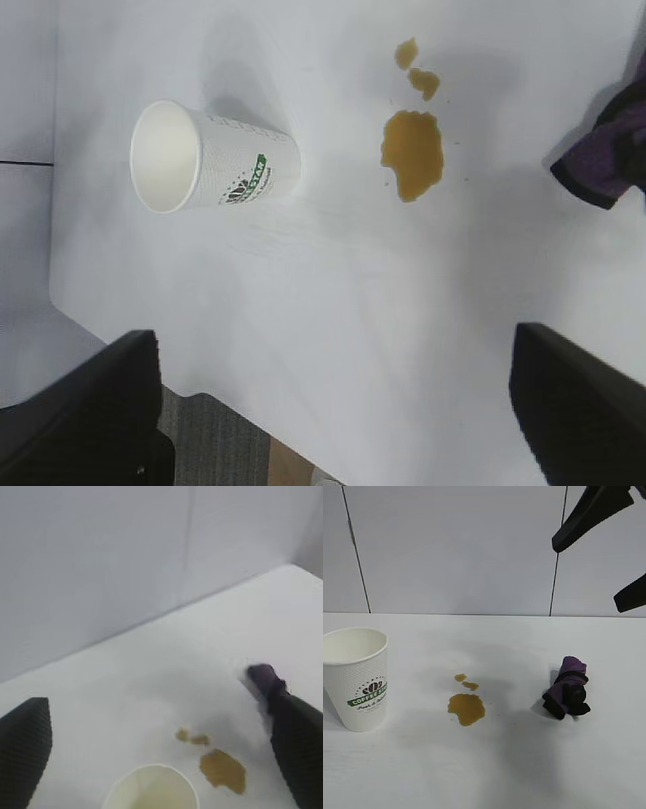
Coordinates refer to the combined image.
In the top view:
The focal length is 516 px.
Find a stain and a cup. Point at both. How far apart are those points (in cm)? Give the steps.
Stain: at (412, 152), depth ≈ 36.4 cm
Cup: at (212, 157), depth ≈ 33.5 cm
Gap in the image plane ≈ 13.4 cm
Depth gap = 36.4 - 33.5 = 2.9 cm
Straight-line distance = √(gap in the image plane² + depth gap²) = √(13.4² + 2.9²) = 13.7 cm
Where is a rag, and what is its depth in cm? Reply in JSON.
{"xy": [606, 157], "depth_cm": 25.9}
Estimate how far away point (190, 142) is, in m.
0.37
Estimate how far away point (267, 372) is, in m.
0.46
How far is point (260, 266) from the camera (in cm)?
46.2
